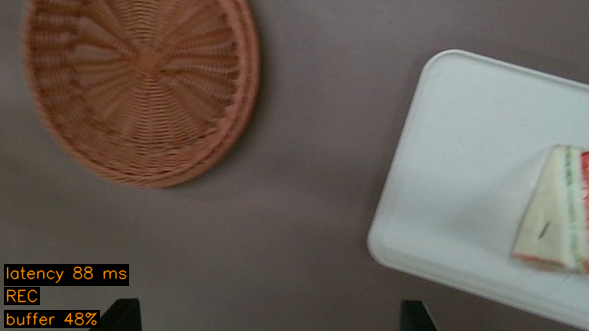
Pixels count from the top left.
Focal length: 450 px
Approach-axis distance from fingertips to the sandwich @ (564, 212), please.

About 30.7 centimeters

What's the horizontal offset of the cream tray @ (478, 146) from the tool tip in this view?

20.9 centimeters right

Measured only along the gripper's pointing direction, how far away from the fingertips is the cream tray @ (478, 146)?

About 35.0 centimeters

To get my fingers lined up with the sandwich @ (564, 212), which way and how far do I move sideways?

29.0 centimeters right

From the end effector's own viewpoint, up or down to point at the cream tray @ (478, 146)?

Up

